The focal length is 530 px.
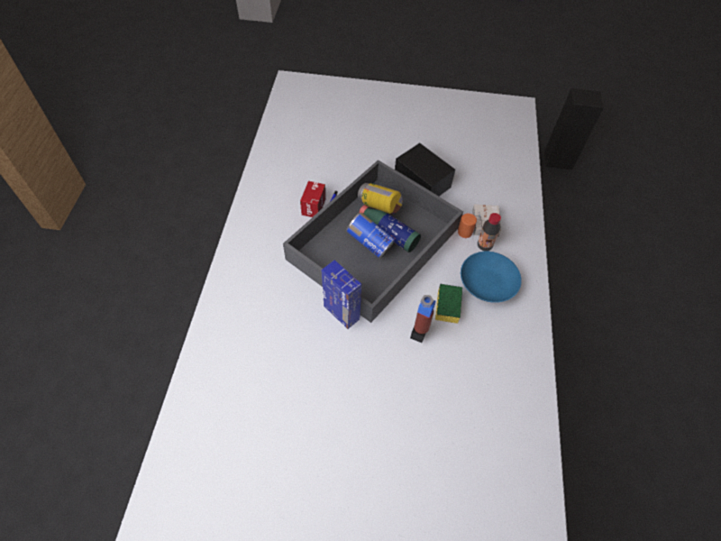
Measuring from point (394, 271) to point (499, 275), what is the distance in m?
0.284

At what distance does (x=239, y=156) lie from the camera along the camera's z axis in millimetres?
2542

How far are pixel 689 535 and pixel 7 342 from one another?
2437mm

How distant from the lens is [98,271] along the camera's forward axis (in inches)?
85.28

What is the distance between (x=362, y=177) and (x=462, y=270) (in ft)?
1.290

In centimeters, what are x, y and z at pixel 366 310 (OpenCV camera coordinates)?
(1.4, 9.9, 132.3)

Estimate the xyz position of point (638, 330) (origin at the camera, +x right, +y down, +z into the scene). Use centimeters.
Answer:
(108.4, 23.4, 208.4)

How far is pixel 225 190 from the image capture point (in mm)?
2422

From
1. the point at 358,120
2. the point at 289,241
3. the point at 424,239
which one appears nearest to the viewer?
the point at 289,241

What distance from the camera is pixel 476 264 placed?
144.8cm

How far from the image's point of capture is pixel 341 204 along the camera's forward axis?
151.6 cm

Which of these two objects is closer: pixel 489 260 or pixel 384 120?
pixel 489 260

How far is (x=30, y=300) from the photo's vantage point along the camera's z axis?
82.08 inches

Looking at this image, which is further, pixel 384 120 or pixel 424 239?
pixel 384 120

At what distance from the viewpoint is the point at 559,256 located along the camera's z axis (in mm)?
2270

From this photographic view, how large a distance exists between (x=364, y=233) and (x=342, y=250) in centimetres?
9.5

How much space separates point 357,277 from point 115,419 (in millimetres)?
1054

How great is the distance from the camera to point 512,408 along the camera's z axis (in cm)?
124.2

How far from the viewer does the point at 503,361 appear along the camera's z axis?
1307 mm

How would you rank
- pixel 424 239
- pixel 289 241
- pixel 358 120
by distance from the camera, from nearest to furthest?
pixel 289 241
pixel 424 239
pixel 358 120

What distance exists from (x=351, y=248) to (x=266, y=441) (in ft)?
1.833

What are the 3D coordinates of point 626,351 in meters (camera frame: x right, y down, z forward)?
(1.013, 0.307, 2.034)

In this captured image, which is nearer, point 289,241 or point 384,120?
point 289,241
